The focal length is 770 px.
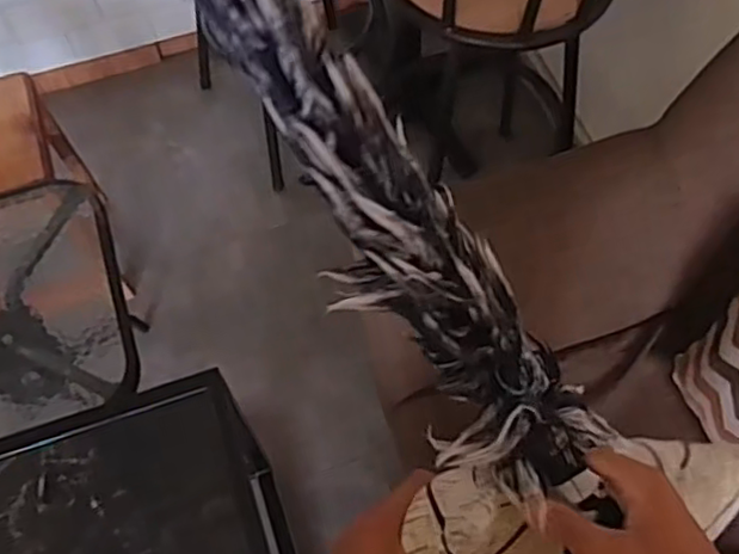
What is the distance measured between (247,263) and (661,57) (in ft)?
3.277

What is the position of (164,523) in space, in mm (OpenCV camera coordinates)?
(-258, 313, 982)

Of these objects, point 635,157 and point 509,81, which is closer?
point 635,157

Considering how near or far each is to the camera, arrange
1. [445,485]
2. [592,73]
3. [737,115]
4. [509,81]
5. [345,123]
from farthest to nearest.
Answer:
[509,81], [592,73], [737,115], [445,485], [345,123]

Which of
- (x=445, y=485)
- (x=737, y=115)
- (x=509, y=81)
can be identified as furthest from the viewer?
(x=509, y=81)

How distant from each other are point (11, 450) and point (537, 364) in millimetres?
899

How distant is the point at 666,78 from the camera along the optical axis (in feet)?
4.758

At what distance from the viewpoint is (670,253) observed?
43.57 inches

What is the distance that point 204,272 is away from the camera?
179.0 centimetres

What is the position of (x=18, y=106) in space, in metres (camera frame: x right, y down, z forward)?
(-0.623, -0.303, 1.420)

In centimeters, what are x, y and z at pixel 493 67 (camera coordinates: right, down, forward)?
(31.2, -52.2, 190.6)

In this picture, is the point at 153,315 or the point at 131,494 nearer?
the point at 131,494

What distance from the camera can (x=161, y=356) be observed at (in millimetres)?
1639

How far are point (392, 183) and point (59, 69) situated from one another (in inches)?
72.29

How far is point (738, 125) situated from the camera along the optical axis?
99.0 centimetres

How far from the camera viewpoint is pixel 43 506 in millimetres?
1045

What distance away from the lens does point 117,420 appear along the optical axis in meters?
1.074

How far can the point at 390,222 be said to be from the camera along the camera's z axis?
1.234ft

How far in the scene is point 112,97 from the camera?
7.005ft

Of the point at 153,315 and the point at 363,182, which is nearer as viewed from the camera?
the point at 363,182

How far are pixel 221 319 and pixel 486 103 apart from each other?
861 millimetres

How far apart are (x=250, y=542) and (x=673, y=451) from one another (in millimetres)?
630

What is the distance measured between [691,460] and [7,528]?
2.883 ft
